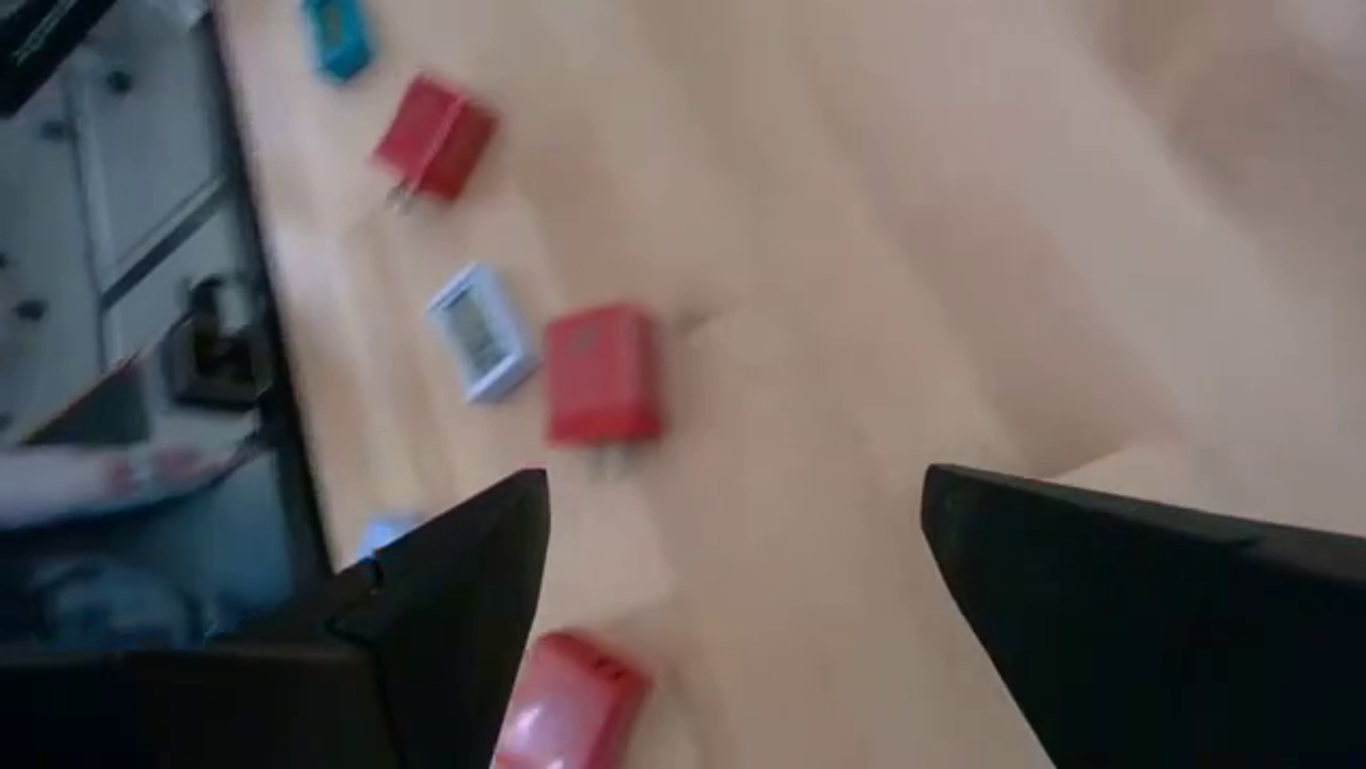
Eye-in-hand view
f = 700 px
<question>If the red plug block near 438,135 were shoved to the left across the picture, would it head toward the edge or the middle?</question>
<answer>the edge</answer>
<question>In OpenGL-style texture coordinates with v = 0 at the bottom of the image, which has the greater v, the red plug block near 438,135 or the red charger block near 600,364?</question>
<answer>the red plug block</answer>
